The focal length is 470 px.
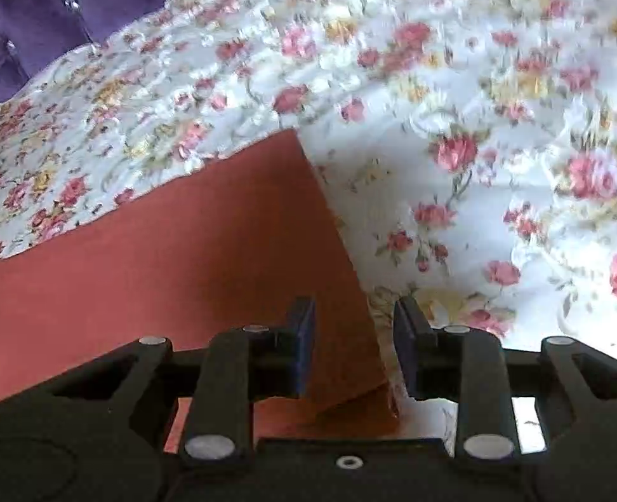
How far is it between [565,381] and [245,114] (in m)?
0.251

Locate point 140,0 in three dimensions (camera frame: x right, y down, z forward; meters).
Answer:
(-0.192, -0.268, 0.448)

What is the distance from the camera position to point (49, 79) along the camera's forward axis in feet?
1.427

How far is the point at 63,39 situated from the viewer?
1.493ft

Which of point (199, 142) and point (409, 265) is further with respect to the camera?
point (199, 142)

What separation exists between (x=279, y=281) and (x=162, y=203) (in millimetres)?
88

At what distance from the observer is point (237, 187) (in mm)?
233

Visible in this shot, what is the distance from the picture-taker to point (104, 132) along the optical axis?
330 millimetres

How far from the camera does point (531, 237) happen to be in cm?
18.6

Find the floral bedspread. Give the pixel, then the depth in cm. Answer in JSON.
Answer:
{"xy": [537, 138], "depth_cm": 20.7}

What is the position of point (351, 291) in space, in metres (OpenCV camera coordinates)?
(0.017, 0.016, 0.183)

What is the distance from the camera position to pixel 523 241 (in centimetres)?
18.6

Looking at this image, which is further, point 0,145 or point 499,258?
point 0,145

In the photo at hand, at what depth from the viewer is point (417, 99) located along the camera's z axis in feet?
0.794

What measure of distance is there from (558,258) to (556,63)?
12.3cm

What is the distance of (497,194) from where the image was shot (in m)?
0.200

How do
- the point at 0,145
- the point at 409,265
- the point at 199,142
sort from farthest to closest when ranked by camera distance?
the point at 0,145 → the point at 199,142 → the point at 409,265

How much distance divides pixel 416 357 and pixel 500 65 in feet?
0.679
